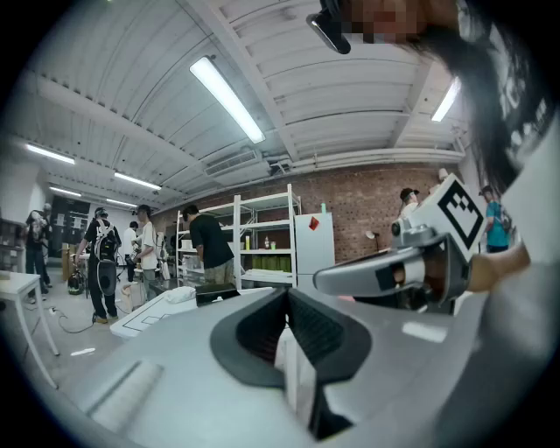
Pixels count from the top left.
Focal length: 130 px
depth at the box at 216,295 (m):
0.67
depth reading for the spot at 350,174 (m):
2.31
the spot at 184,248 z distance from camera (m):
2.61
depth of the spot at 184,199 (m):
3.88
sensor-to-spot at 387,162 distance (m):
1.99
d(the box at 216,295, the spot at 262,216) (m):
2.17
nearer item, the spot at 311,233 vs the spot at 308,191:
spot at 311,233
sensor-to-spot at 262,216 distance (m):
2.76
